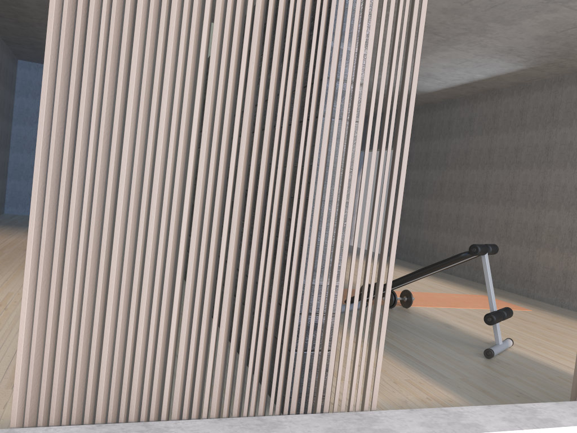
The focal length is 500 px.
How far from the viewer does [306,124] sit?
1.53 meters

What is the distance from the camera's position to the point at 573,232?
5.76 m

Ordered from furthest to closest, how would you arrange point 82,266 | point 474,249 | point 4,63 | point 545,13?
point 4,63
point 545,13
point 474,249
point 82,266

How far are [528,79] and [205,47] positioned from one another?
619 centimetres

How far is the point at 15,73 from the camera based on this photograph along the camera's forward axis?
347 inches

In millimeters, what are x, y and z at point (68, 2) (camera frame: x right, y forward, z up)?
(-561, 1275, 546)

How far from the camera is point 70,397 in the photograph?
53.7 inches

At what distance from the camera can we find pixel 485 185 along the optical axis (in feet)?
23.5

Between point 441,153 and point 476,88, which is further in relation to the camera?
point 441,153

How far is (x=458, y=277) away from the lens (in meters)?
7.46

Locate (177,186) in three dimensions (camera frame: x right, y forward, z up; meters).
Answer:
(-0.31, 1.40, 0.08)

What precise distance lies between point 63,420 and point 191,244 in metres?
0.58

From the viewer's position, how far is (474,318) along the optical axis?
15.1 feet

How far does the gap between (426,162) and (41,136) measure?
7.88 m

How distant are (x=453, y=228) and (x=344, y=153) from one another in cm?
607

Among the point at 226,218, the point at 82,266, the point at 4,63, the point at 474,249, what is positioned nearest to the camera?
the point at 82,266

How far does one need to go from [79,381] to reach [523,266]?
6176mm

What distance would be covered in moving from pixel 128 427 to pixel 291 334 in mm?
898

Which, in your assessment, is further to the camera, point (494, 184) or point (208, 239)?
point (494, 184)

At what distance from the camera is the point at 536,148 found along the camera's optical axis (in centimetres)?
638

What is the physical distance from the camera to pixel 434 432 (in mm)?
1550

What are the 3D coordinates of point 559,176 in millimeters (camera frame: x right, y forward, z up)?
(3258, 6012, 485)

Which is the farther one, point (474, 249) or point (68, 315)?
point (474, 249)
